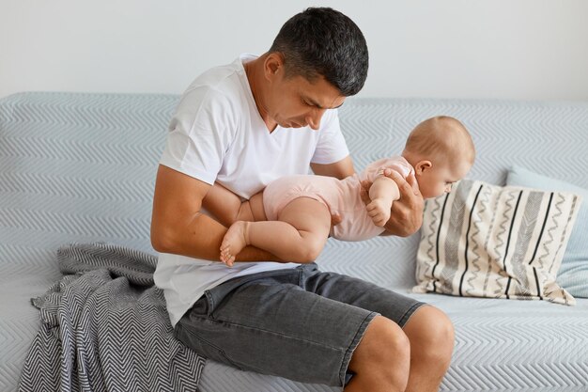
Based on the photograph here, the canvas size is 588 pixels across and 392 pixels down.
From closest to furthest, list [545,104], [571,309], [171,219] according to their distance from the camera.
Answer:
[171,219], [571,309], [545,104]

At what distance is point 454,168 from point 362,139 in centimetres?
64

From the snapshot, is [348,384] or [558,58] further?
[558,58]

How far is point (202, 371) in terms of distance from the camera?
166cm

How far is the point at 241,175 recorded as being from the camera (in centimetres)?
166

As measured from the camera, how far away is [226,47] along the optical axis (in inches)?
99.7

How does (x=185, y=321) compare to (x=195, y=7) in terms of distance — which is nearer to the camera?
(x=185, y=321)

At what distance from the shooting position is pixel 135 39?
250 cm

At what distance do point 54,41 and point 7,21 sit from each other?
0.52 feet

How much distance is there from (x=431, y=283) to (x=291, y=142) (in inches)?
28.8

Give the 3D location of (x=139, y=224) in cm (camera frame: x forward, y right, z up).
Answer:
(226, -45, -8)

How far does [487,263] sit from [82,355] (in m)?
1.15

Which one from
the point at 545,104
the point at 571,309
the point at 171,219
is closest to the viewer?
the point at 171,219

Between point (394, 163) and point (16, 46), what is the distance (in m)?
1.43

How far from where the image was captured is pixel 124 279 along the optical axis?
2035mm

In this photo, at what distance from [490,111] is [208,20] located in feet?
3.06

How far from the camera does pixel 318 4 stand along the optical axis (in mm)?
2504

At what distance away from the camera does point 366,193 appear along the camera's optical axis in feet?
5.50

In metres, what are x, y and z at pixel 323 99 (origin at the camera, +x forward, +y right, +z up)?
(1.52, 0.06, 0.19)

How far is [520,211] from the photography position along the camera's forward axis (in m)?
2.25

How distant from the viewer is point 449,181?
1771mm

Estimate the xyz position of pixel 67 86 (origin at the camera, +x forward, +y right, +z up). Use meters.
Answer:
(2.54, -0.73, 0.36)

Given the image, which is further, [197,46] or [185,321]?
[197,46]
